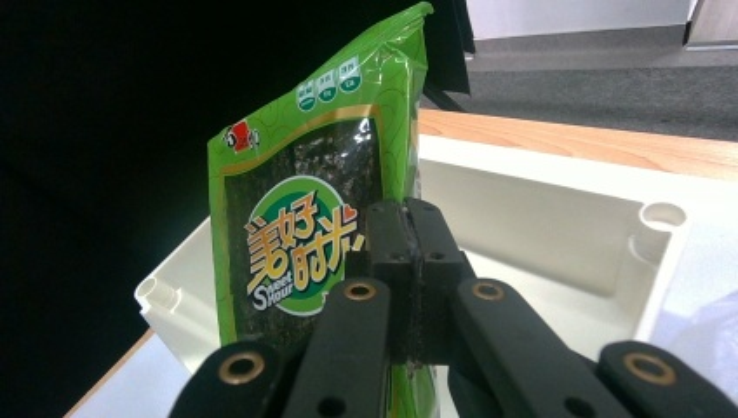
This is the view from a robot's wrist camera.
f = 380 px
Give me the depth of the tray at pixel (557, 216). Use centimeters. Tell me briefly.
That's 21.3 cm.

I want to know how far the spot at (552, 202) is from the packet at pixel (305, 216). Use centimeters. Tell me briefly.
Roughly 14.2 cm in a straight line.

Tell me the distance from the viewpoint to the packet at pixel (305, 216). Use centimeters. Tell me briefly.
The depth is 14.4 cm.

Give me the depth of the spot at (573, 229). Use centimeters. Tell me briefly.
About 21.1 cm.

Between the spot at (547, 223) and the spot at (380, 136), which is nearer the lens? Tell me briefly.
The spot at (380, 136) is closer to the camera.

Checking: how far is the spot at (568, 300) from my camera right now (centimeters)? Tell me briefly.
About 23.7 cm from the camera.

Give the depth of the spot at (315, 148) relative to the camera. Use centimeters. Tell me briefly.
It's about 14.1 cm away.

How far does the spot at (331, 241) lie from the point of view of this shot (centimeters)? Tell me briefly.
Looks like 13.3 cm.

